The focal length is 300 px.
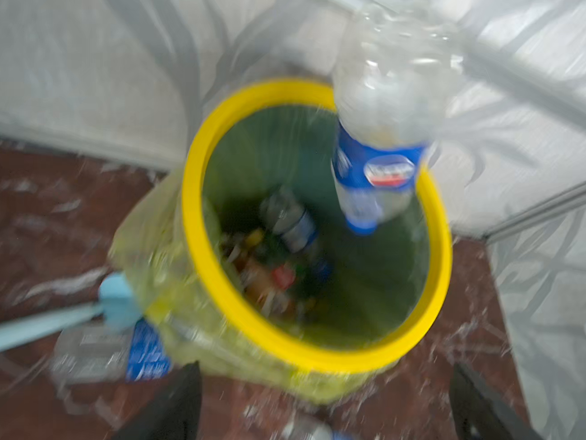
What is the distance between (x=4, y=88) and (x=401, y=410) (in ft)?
2.546

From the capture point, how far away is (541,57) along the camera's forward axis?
0.365 m

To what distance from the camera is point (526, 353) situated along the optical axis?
0.685 m

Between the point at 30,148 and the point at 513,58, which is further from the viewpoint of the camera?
the point at 30,148

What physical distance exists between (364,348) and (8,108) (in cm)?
60.2

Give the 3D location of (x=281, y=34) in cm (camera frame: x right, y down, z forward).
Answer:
(-1.2, -21.4, 36.9)

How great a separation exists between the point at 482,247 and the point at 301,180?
1.978 ft

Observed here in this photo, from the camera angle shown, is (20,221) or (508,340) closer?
(20,221)

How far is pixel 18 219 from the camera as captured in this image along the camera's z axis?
47.0cm

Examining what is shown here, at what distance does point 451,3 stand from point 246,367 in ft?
1.374

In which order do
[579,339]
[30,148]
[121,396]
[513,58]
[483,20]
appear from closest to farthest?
[483,20]
[513,58]
[121,396]
[30,148]
[579,339]

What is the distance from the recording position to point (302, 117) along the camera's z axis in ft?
1.165

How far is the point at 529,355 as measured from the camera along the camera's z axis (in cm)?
68.5

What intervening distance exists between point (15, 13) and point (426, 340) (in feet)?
2.551

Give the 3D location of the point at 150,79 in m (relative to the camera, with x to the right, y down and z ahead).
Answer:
(-0.195, -0.184, 0.440)

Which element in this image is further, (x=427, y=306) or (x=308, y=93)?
(x=308, y=93)

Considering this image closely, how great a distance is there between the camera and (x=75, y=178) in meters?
0.513

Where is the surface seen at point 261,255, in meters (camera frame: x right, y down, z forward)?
(-0.041, 0.045, 0.438)

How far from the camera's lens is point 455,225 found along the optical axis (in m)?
0.768

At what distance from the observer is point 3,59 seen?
1.393 ft

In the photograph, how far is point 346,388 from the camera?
0.882 ft

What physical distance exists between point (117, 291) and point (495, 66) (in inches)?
23.11

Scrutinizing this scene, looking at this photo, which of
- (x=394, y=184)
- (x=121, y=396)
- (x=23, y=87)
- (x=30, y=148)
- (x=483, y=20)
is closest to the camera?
(x=394, y=184)
